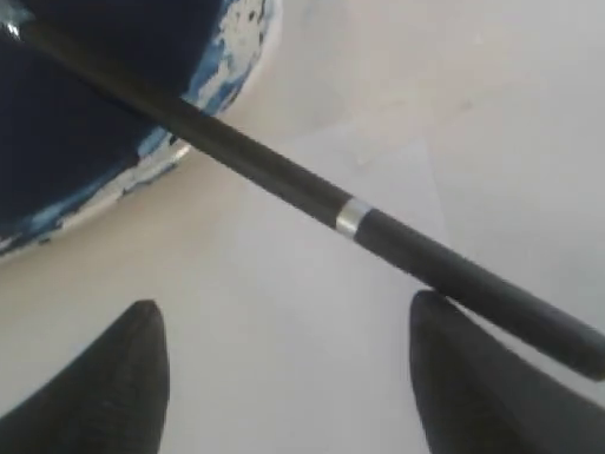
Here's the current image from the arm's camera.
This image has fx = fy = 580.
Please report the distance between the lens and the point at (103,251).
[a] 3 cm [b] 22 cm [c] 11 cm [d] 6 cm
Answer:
[b]
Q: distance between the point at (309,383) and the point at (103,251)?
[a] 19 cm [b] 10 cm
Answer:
[b]
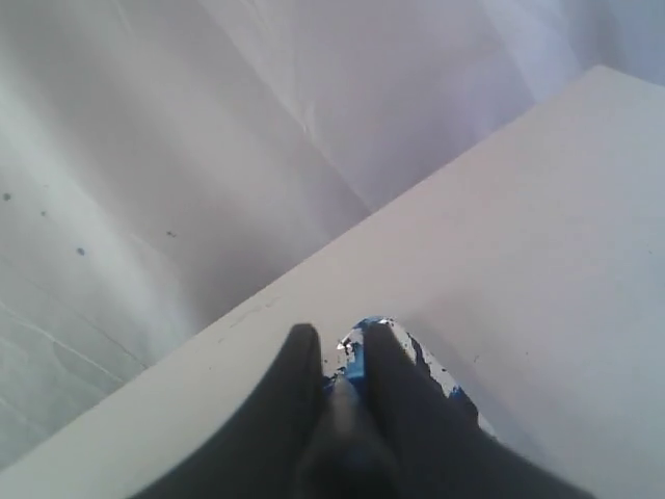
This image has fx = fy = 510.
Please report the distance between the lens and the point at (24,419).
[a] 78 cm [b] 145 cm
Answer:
[a]
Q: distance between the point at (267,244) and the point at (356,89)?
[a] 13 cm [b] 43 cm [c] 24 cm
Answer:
[c]
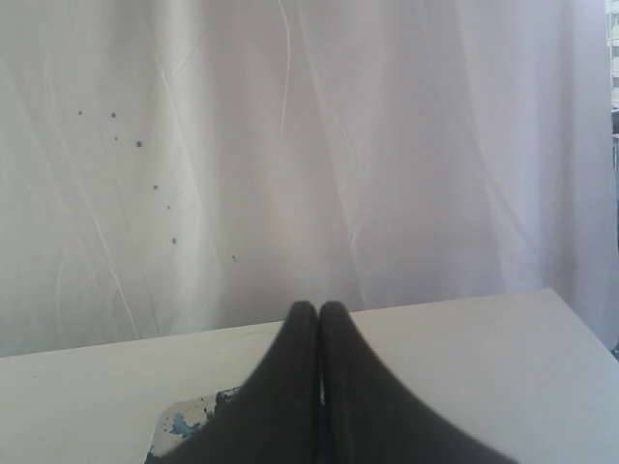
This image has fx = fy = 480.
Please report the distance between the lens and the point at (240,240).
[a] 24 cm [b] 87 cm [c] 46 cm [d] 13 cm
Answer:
[b]
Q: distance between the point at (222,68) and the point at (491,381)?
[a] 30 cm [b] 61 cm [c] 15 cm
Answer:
[b]
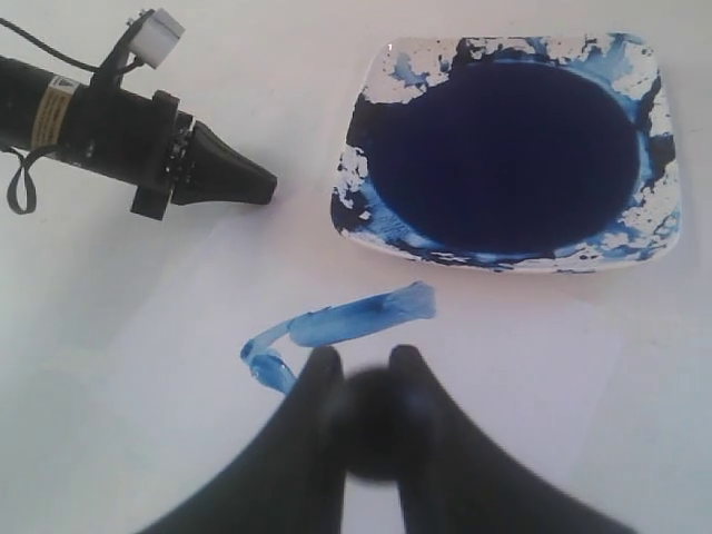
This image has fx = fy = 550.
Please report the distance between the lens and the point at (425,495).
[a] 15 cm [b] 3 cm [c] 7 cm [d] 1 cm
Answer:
[c]
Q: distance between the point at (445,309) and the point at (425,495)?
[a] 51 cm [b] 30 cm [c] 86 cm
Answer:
[b]
